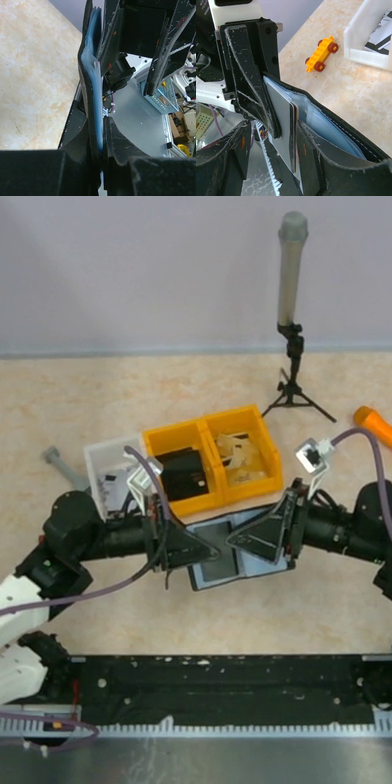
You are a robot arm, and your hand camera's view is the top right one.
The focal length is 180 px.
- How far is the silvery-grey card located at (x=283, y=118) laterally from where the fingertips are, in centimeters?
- Right by 1.0 centimeters.
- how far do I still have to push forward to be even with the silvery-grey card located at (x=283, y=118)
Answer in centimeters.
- 1.3 centimeters.
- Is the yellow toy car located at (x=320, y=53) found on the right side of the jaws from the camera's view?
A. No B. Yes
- B. Yes
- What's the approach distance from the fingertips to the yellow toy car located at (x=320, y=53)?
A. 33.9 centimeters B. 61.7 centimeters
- A. 33.9 centimeters
